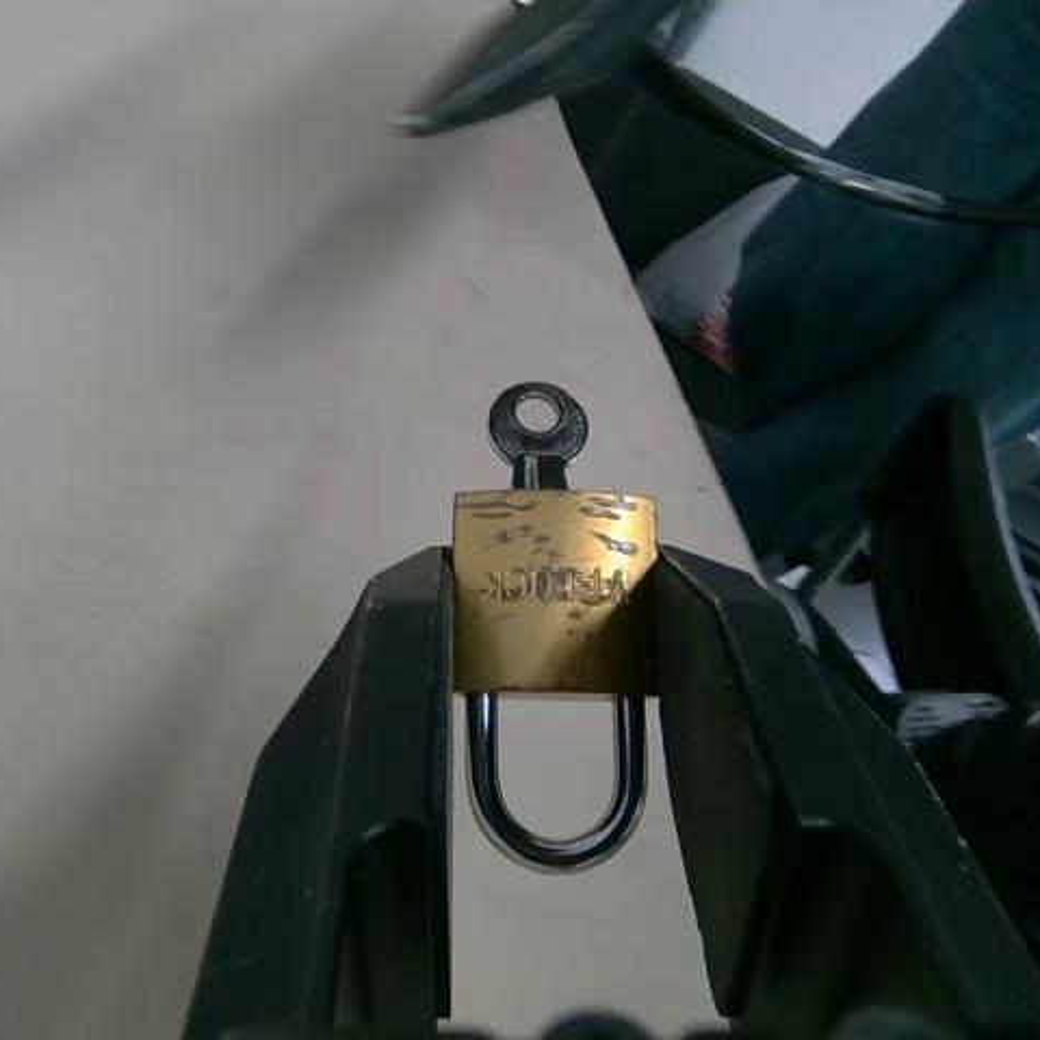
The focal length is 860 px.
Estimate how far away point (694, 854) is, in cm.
7.6
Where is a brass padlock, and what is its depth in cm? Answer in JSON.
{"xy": [551, 562], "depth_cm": 9.3}
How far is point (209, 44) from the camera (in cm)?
29.2
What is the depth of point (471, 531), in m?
0.095
